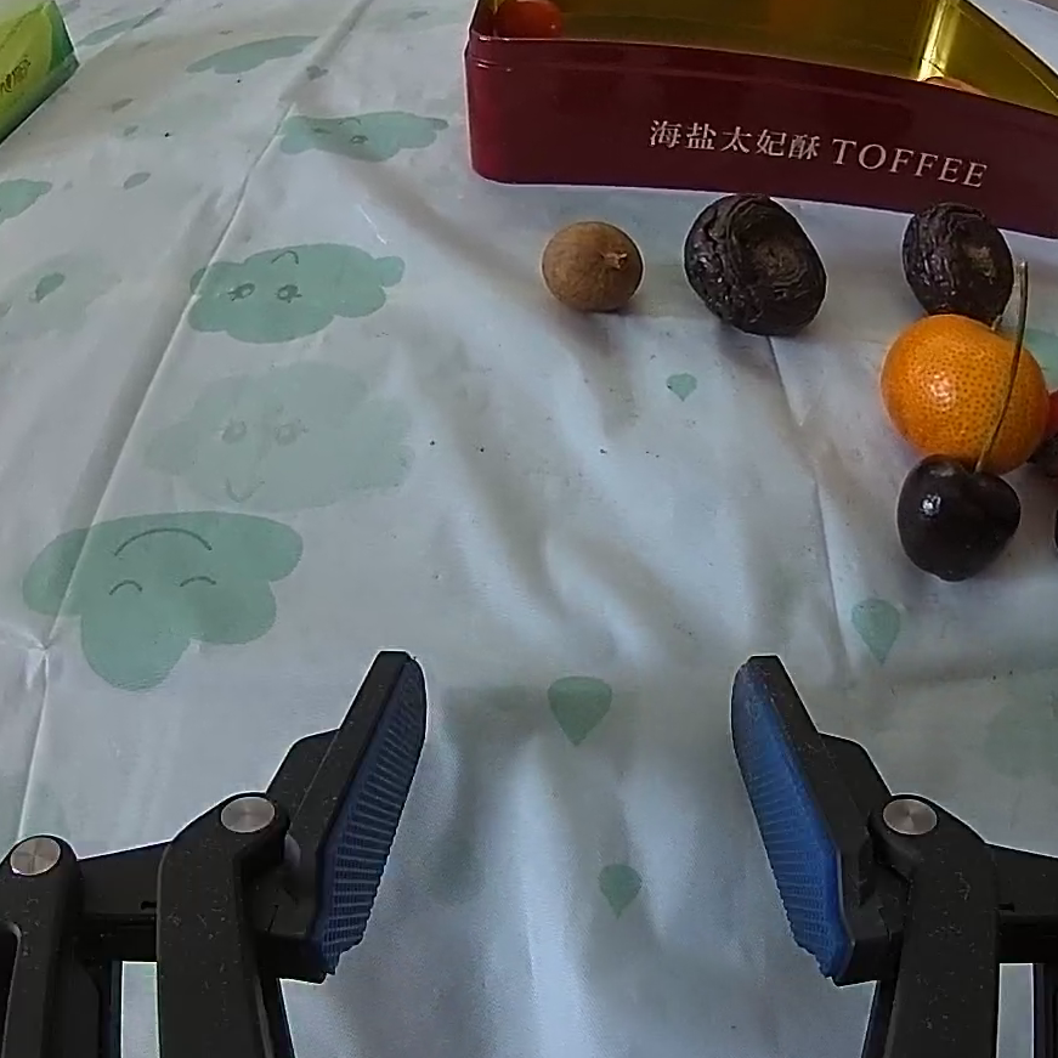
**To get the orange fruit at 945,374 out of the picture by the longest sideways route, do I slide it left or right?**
Left

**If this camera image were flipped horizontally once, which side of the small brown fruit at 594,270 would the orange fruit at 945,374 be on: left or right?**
Left

